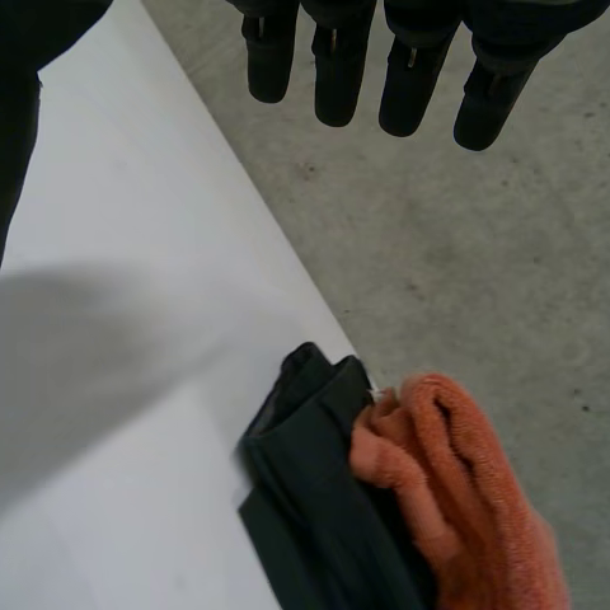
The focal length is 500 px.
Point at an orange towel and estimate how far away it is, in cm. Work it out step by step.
Position in the image: (464, 496)
Opposite edges: (413, 539), (514, 477)
Size in the image = sqrt((514 - 413)**2 + (539 - 477)**2) = 119 px
Actual size ~ 6.3 cm
Depth = focal length * actual size / size in the image = 500 * 6.3 / 119 = 26.5 cm
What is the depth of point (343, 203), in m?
0.657
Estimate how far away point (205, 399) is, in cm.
30.1
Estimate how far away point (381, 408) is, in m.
0.325
